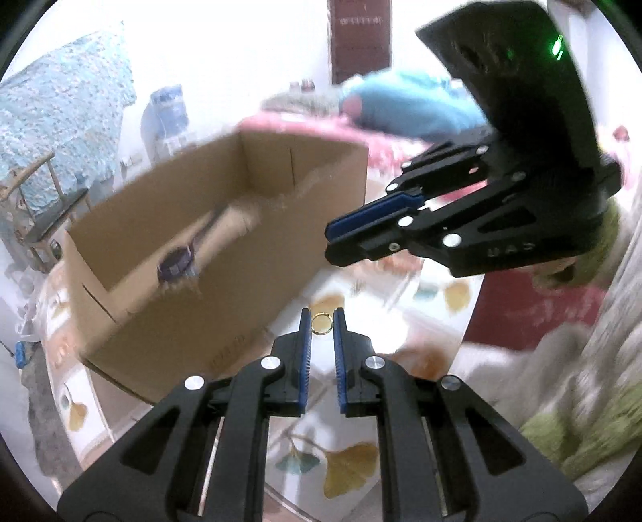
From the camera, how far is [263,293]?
182 mm

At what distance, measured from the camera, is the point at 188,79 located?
1.28 metres

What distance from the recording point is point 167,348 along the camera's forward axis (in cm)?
11.7

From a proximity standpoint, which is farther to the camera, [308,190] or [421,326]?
[421,326]

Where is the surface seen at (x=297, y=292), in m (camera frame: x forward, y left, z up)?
(0.230, 0.024, -0.034)

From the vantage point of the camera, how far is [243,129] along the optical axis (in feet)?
1.05

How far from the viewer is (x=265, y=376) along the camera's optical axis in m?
0.07

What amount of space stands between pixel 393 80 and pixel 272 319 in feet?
1.97

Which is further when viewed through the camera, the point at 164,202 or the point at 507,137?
the point at 164,202

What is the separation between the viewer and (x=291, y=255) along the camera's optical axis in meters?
0.19

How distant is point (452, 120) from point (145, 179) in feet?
1.92

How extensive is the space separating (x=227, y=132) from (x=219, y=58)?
187.4 centimetres

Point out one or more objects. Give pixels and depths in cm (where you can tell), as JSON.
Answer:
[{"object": "gold ring", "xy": [321, 324]}, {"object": "brown cardboard box", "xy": [224, 225], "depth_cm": 31.8}]

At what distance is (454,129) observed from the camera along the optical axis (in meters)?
0.44

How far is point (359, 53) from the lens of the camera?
2.01 meters

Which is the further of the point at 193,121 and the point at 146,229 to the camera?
the point at 193,121

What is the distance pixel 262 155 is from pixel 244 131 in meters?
0.05

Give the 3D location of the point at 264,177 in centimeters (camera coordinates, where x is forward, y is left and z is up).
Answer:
(35.8, 9.0, 12.0)
